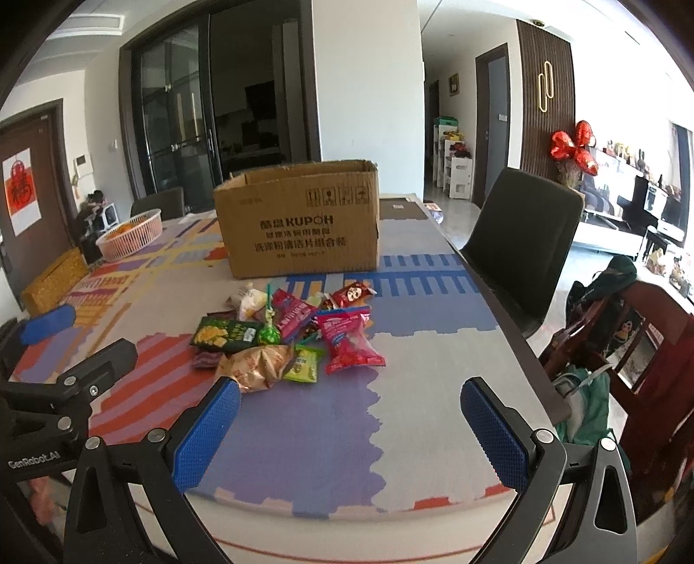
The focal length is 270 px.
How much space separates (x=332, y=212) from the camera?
34.4 cm

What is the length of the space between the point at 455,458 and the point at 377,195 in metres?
0.312

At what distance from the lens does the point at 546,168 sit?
185.1 cm

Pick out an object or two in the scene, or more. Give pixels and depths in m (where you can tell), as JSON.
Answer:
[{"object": "pink-red bag", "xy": [349, 343], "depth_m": 0.251}, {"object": "small green packet", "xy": [304, 363], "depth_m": 0.250}, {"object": "tan foil bag", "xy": [258, 365], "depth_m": 0.226}, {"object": "open cardboard box", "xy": [299, 221], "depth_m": 0.351}, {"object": "dark green chip bag", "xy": [226, 333], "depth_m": 0.283}, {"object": "red wooden chair", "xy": [663, 372]}]

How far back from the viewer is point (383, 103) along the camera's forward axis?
46.95 inches

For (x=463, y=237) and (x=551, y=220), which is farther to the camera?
(x=463, y=237)

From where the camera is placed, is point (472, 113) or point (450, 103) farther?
point (450, 103)

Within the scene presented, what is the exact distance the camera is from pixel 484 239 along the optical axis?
2.640ft

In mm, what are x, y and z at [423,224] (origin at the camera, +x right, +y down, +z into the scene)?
(162, -165, 563)

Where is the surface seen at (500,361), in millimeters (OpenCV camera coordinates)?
(160, 67, 250)

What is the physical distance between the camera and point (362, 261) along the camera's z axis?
0.392 metres

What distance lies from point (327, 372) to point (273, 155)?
361.7 cm

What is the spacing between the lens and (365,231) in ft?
1.189

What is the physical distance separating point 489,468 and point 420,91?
164.1cm

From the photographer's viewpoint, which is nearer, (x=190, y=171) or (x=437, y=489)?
(x=437, y=489)

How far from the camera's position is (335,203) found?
1.104 feet

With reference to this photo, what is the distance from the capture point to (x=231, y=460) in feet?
0.582

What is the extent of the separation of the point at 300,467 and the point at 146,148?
7.692 ft
